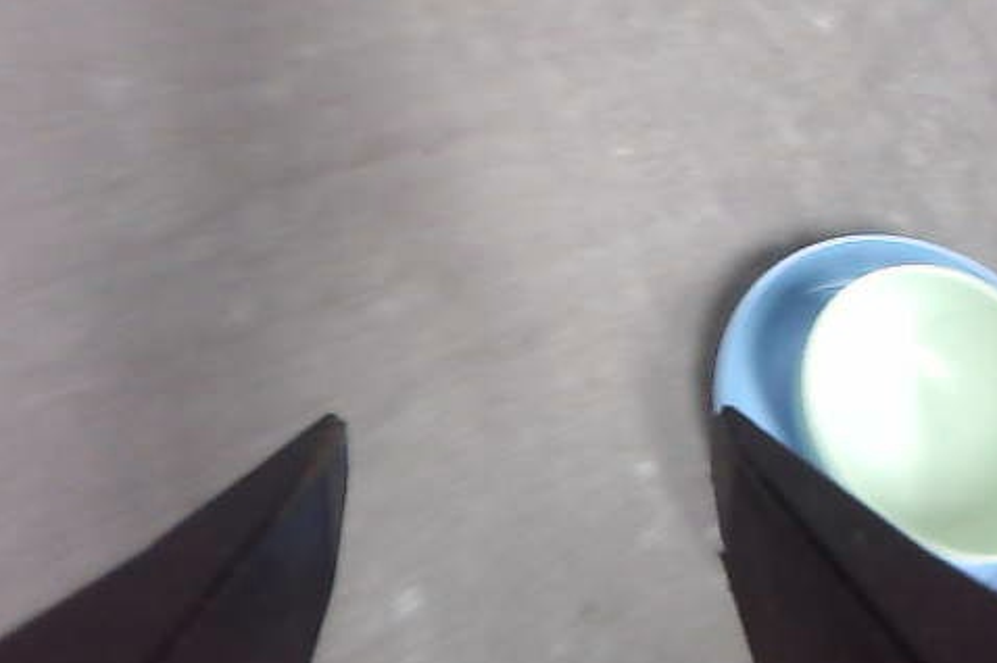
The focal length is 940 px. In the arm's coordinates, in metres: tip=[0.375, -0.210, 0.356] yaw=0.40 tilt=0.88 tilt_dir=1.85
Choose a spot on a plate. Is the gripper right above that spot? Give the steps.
Plate: at (770, 326)
Where the gripper would land: (430, 657)
Offset right in the image ≈ 0.166 m
Offset up in the image ≈ 0.154 m
Image right, in the arm's axes = (cos(yaw), sin(yaw)) = (cos(0.40), sin(0.40)) = (0.921, 0.389)
Image up, in the arm's axes = (-sin(yaw), cos(yaw)) = (-0.389, 0.921)
Move = offset right × image right + offset up × image up = 0.166 × (0.921, 0.389) + 0.154 × (-0.389, 0.921) = (0.093, 0.206) m
Goal = tip + move = (0.375, -0.210) + (0.093, 0.206) = (0.468, -0.004) m
Distance to move = √(0.093² + 0.206²) = 0.226 m
Lined up (within 0.02 m)? 0.226 ≥ 0.02, so no
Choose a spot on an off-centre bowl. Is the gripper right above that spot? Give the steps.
Off-centre bowl: at (950, 409)
Where the gripper would land: (430, 657)
Offset right in the image ≈ 0.262 m
Offset up in the image ≈ 0.118 m
Image right, in the arm's axes = (cos(yaw), sin(yaw)) = (cos(0.40), sin(0.40)) = (0.921, 0.389)
Image up, in the arm's axes = (-sin(yaw), cos(yaw)) = (-0.389, 0.921)
Move = offset right × image right + offset up × image up = 0.262 × (0.921, 0.389) + 0.118 × (-0.389, 0.921) = (0.195, 0.211) m
Goal = tip + move = (0.375, -0.210) + (0.195, 0.211) = (0.570, 0.001) m
Distance to move = √(0.195² + 0.211²) = 0.287 m
Lined up (within 0.02 m)? 0.287 ≥ 0.02, so no
